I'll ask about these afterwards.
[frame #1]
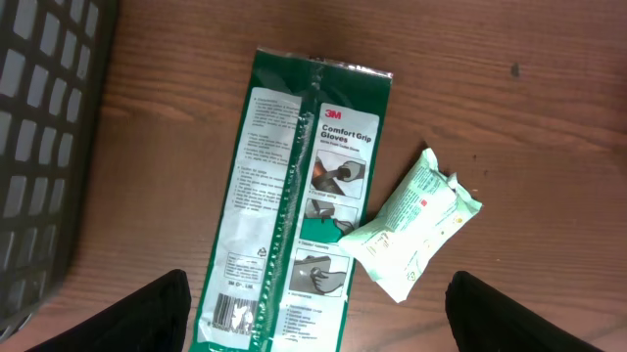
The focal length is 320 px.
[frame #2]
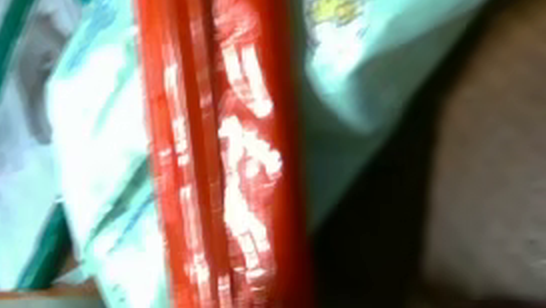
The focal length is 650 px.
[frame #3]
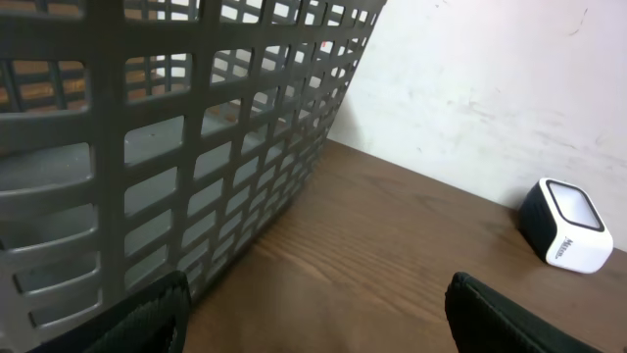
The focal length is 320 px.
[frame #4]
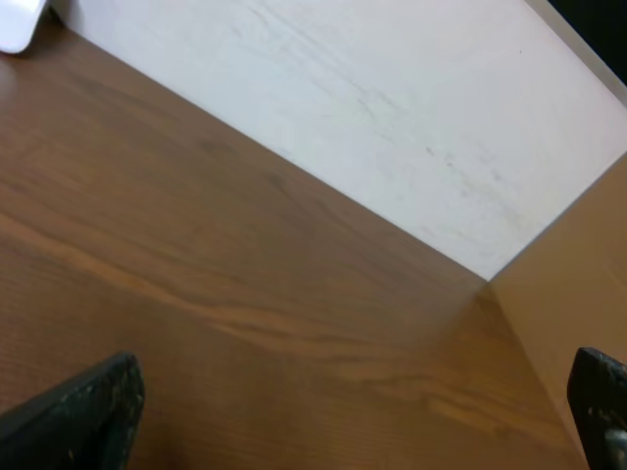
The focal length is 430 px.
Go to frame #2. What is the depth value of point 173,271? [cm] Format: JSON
{"value_cm": 11.2}
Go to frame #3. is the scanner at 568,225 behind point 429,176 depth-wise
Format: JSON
{"value": false}
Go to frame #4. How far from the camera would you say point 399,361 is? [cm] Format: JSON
{"value_cm": 41.0}
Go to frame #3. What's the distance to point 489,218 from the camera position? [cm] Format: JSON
{"value_cm": 53.6}
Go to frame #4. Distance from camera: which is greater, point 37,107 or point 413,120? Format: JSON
{"value": "point 413,120"}
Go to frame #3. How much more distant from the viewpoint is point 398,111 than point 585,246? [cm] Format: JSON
{"value_cm": 14.1}
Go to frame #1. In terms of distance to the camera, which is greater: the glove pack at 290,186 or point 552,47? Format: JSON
{"value": "point 552,47"}
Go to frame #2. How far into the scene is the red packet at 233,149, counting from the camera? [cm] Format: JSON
{"value_cm": 9.9}
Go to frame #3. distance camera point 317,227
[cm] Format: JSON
{"value_cm": 39.9}
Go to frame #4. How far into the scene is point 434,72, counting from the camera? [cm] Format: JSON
{"value_cm": 53.5}
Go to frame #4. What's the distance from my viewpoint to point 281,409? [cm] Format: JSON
{"value_cm": 29.2}
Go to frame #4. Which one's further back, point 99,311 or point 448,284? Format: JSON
{"value": "point 448,284"}
